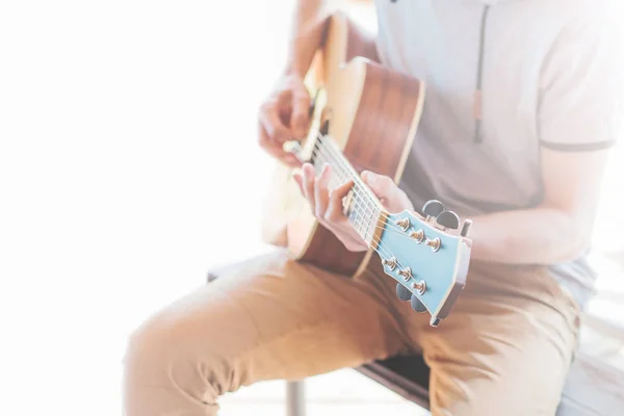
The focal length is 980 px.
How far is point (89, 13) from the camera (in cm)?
148.1
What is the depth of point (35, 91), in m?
1.49
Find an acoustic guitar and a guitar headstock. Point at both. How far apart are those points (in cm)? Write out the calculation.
Acoustic guitar: at (382, 147), depth ≈ 113.6 cm
Guitar headstock: at (426, 257), depth ≈ 92.7 cm
Offset across the image ≈ 12.1 cm
Depth offset = 113.6 − 92.7 = 20.9 cm
Distance = √(offset across the image² + depth offset²) = √(12.1² + 20.9²) = 24.1 cm
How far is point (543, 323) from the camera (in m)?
1.09
